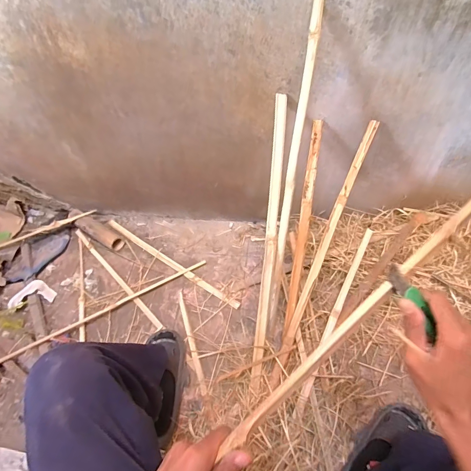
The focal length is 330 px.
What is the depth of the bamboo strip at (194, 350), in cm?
100.7
